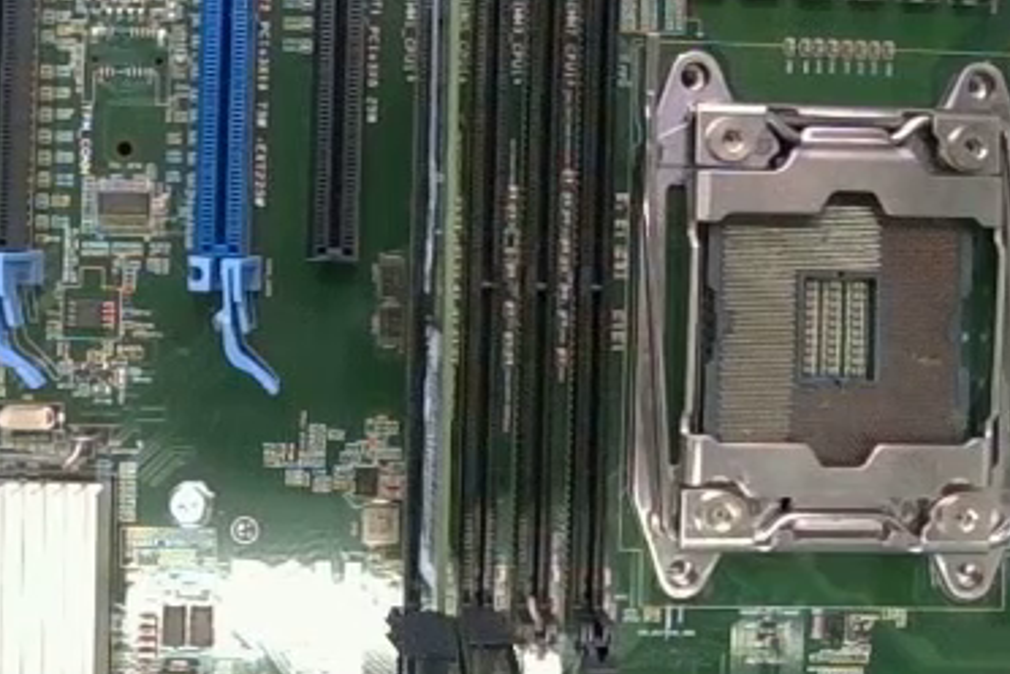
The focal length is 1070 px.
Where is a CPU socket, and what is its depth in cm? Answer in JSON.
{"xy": [843, 373], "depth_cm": 20.5}
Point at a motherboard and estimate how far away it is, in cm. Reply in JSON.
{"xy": [563, 112], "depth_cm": 20.4}
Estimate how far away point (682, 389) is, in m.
0.204
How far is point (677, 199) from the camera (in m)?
0.204
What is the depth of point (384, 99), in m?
0.205
